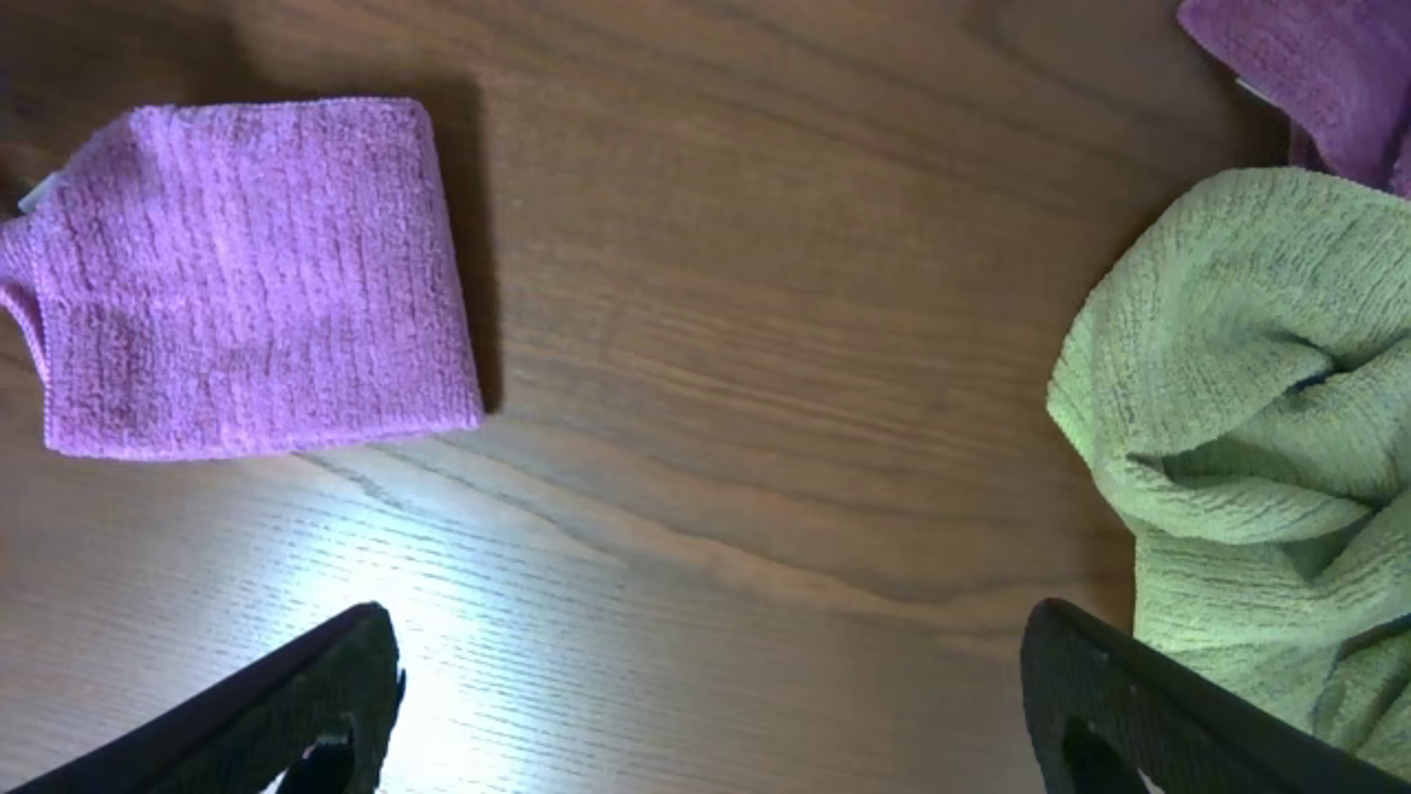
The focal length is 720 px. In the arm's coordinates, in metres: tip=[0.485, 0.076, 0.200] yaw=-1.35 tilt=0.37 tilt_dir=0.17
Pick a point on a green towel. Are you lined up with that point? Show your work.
Green towel: at (1231, 384)
Going straight down, the gripper lands at: (693, 448)
Error right in the image: about 0.204 m
Error up in the image: about 0.029 m
Image right, in the arm's axes = (cos(yaw), sin(yaw)) = (cos(-1.35), sin(-1.35)) = (0.219, -0.976)
Image up, in the arm's axes = (-sin(yaw), cos(yaw)) = (0.976, 0.219)
Move = error right * image right + error up * image up = 0.204 * (0.219, -0.976) + 0.029 * (0.976, 0.219) = (0.073, -0.193) m
Target = tip + move = (0.485, 0.076) + (0.073, -0.193) = (0.558, -0.117) m
Length of the move = sqrt(0.073^2 + (-0.193)^2) = 0.206 m
Lined up (within 0.02 m)? 0.206 >= 0.02, so no
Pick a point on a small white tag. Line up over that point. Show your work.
Small white tag: at (40, 190)
Going straight down, the gripper lands at: (693, 448)
Error right in the image: about -0.233 m
Error up in the image: about 0.098 m
Image right, in the arm's axes = (cos(yaw), sin(yaw)) = (cos(-1.35), sin(-1.35)) = (0.219, -0.976)
Image up, in the arm's axes = (-sin(yaw), cos(yaw)) = (0.976, 0.219)
Move = error right * image right + error up * image up = -0.233 * (0.219, -0.976) + 0.098 * (0.976, 0.219) = (0.045, 0.249) m
Target = tip + move = (0.485, 0.076) + (0.045, 0.249) = (0.530, 0.325) m
Length of the move = sqrt(0.045^2 + 0.249^2) = 0.253 m
Already lined up (within 0.02 m)? 0.253 >= 0.02, so no
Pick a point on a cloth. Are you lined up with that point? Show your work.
Cloth: at (232, 283)
Going straight down, the gripper lands at: (693, 448)
Error right in the image: about -0.170 m
Error up in the image: about 0.066 m
Image right, in the arm's axes = (cos(yaw), sin(yaw)) = (cos(-1.35), sin(-1.35)) = (0.219, -0.976)
Image up, in the arm's axes = (-sin(yaw), cos(yaw)) = (0.976, 0.219)
Move = error right * image right + error up * image up = -0.170 * (0.219, -0.976) + 0.066 * (0.976, 0.219) = (0.027, 0.180) m
Target = tip + move = (0.485, 0.076) + (0.027, 0.180) = (0.512, 0.256) m
Length of the move = sqrt(0.027^2 + 0.180^2) = 0.182 m
Lined up (within 0.02 m)? 0.182 >= 0.02, so no
